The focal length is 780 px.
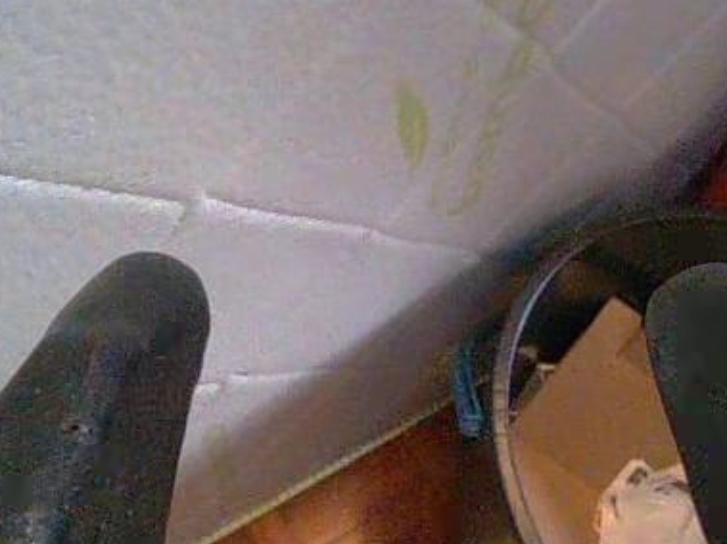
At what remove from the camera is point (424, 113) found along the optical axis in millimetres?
265

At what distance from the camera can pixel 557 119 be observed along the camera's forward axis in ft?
1.092

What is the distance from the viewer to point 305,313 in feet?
1.122

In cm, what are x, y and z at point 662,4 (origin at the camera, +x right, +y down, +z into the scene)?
(11.7, -10.5, 30.2)

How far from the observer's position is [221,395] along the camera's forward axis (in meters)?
0.364

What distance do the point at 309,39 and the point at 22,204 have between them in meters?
0.082

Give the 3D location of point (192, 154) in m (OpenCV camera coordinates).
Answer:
(-0.046, -0.032, 0.210)

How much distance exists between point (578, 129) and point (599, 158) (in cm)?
5.1

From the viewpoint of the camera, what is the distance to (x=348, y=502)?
2.016 ft

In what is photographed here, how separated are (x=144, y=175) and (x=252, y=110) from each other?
1.30 inches

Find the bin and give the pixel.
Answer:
(562, 299)

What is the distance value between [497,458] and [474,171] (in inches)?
5.11

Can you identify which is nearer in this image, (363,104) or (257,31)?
(257,31)

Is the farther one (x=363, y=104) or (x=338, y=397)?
(x=338, y=397)

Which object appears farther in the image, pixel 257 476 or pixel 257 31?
pixel 257 476

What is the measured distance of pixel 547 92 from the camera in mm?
307

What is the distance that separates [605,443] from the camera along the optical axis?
50.9 centimetres

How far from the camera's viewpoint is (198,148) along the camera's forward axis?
0.686ft
